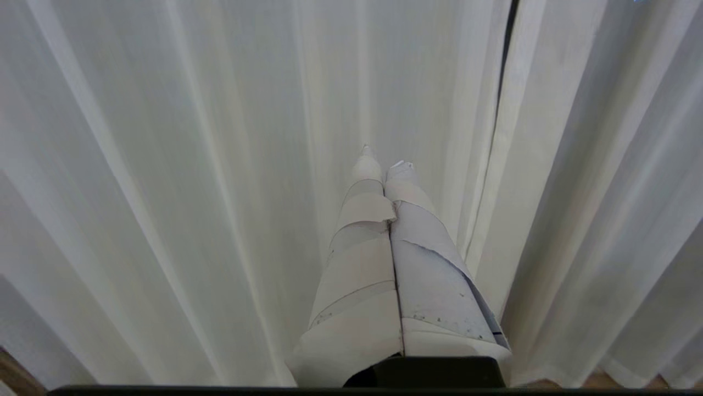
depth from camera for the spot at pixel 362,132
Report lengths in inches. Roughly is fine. The range from the camera to the spot at pixel 362,132 is 22 in.
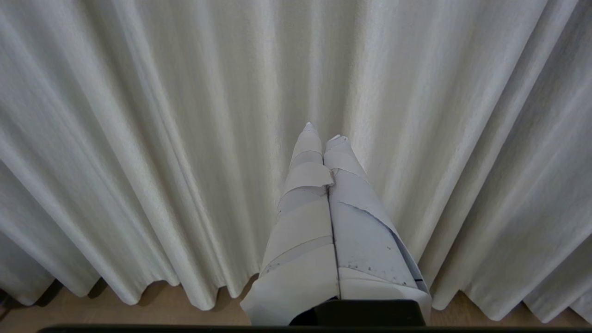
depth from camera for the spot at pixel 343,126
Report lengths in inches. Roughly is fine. The range from the camera to the spot at pixel 343,126 is 26 in.
